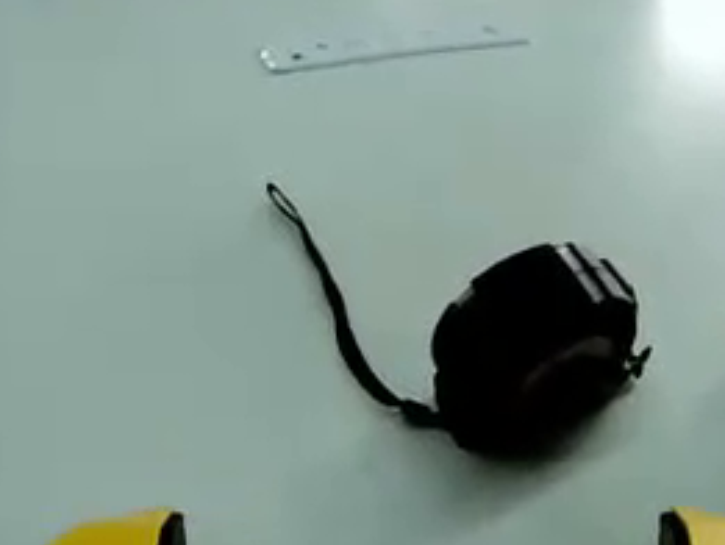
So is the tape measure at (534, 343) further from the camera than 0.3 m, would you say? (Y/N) N
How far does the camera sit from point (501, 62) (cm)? 53.7 cm
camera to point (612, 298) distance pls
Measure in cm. 21.4 cm
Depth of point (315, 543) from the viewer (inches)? 8.7 in
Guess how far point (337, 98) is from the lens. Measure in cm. 46.9 cm
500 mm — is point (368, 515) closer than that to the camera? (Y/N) Y
